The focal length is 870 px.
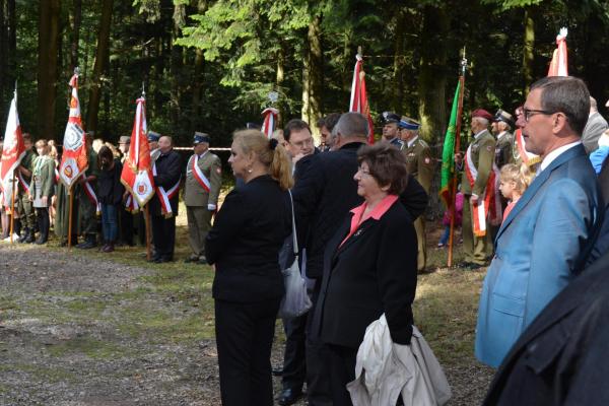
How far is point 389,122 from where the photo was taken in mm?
11297

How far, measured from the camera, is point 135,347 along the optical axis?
8680 mm

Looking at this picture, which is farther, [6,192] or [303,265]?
[6,192]

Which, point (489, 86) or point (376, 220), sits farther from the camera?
point (489, 86)

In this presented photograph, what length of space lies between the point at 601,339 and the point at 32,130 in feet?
106

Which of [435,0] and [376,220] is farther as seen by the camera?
[435,0]

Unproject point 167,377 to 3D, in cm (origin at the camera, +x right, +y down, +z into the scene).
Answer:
(-119, 152, 758)

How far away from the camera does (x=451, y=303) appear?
10266 millimetres

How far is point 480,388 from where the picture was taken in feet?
23.1

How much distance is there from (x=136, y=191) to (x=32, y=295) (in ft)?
11.6

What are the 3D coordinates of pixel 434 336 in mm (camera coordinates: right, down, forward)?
(1314, 1344, 8750)

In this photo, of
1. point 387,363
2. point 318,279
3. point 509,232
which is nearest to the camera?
point 509,232

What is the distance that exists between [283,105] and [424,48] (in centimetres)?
742

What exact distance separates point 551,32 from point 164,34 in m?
13.1

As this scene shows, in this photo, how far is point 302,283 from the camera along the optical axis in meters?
5.62

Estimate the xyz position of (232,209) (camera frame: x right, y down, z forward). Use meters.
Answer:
(-0.42, 0.04, 5.04)

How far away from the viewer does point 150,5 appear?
27297 millimetres

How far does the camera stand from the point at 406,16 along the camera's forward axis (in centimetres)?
1792

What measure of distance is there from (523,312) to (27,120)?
32114 millimetres

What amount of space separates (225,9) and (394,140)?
26.9 ft

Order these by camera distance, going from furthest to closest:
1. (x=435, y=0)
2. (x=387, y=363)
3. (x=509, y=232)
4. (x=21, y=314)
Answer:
(x=435, y=0) → (x=21, y=314) → (x=387, y=363) → (x=509, y=232)

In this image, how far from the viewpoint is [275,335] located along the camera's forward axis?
29.5 feet

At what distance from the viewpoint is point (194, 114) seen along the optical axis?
27.7 m
